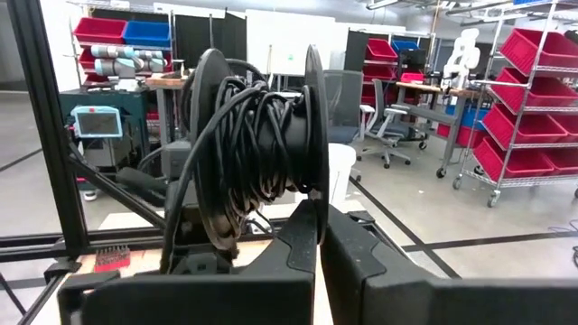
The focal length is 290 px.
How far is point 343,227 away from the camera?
0.08 metres

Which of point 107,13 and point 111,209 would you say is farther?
point 107,13

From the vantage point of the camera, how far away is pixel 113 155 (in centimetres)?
242.7

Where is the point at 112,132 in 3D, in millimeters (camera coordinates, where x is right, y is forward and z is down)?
(-1334, 2174, -236)

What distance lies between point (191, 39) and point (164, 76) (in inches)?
63.84

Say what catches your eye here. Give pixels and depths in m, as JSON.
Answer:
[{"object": "spool", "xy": [257, 148], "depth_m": 0.112}]

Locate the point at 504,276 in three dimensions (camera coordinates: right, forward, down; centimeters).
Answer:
(132.5, 179.0, 70.0)

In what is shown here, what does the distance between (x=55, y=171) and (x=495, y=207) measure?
10.450 feet

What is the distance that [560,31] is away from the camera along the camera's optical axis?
249.8cm

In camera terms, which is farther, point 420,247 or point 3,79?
point 3,79

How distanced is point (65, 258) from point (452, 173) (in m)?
3.67

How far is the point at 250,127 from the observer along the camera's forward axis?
0.11 m

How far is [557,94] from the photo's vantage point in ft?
8.27

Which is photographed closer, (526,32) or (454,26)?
(526,32)

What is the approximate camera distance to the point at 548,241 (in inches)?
86.25

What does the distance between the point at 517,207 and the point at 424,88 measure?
64.69 inches

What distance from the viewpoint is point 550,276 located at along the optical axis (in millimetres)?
1818

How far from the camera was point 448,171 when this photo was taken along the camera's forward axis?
3.46 metres
